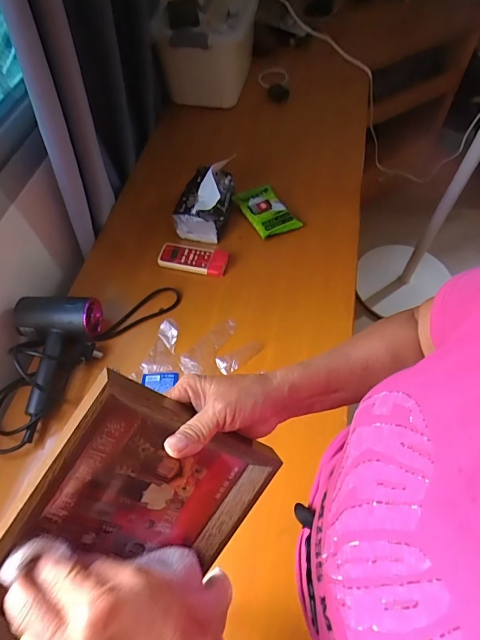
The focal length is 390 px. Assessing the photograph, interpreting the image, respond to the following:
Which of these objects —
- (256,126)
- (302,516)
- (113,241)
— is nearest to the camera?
(302,516)

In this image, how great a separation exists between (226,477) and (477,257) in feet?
5.665

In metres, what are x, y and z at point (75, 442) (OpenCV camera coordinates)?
(-0.114, 0.085, 0.271)

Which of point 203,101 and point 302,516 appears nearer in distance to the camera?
point 302,516

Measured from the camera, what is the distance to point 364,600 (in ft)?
0.817

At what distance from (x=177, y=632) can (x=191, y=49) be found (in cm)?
104.6

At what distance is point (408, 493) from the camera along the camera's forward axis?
0.241 m

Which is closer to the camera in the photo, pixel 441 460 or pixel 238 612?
pixel 441 460

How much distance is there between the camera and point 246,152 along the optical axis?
1289 mm

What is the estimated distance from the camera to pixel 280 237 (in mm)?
798

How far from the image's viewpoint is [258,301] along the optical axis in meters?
0.708

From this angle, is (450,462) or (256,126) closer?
(450,462)

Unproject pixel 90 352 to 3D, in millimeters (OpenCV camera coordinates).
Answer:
(-254, 56, 660)

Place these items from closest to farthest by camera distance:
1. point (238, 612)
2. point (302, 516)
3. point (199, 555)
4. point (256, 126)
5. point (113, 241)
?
point (199, 555) < point (302, 516) < point (238, 612) < point (113, 241) < point (256, 126)

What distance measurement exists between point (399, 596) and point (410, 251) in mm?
1582

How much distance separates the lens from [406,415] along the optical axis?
10.44 inches

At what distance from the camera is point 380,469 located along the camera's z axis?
10.61 inches

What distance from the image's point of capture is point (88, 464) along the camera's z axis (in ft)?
0.980

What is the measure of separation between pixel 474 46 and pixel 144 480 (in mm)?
1574

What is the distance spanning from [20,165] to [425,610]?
74.1 centimetres

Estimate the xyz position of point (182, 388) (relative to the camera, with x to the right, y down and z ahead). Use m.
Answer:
(-0.047, 0.056, 0.321)

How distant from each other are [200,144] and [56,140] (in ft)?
1.961

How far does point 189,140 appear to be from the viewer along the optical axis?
3.692 ft
